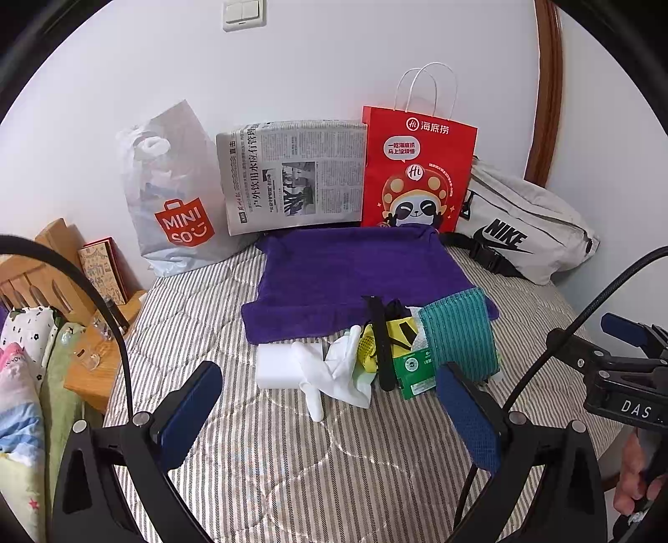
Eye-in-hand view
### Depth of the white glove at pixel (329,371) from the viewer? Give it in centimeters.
I'd estimate 26.5 centimeters.

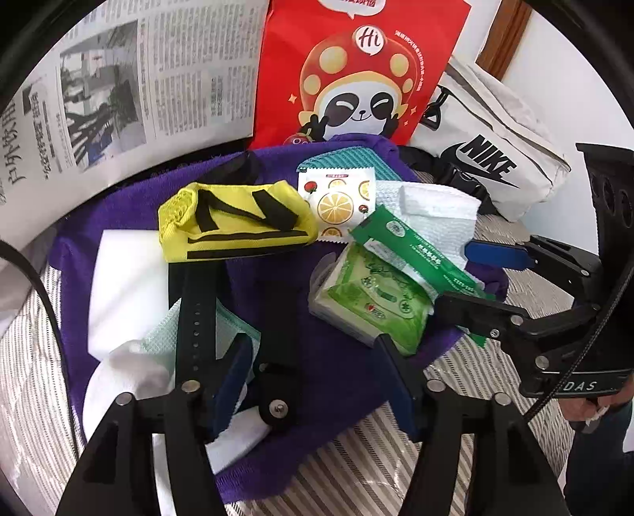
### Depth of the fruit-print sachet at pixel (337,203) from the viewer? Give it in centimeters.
I'd estimate 18.5 centimeters.

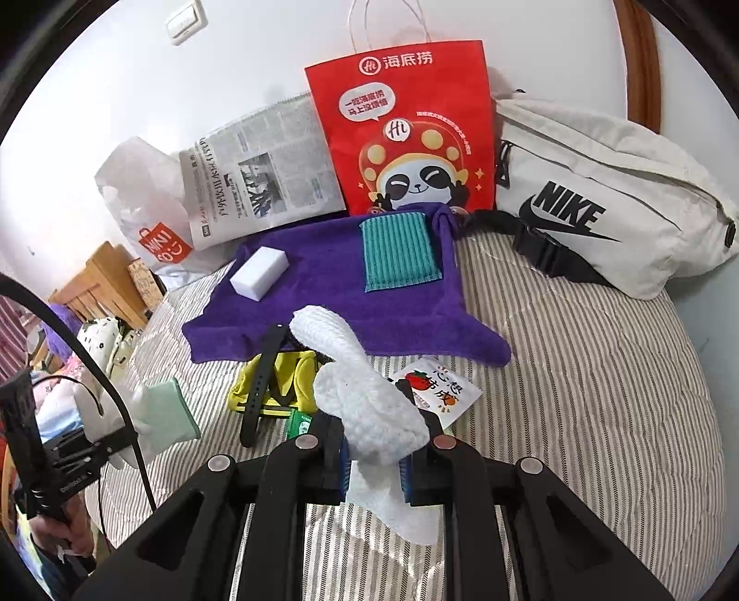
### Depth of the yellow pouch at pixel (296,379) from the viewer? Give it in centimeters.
I'd estimate 25.2 centimeters.

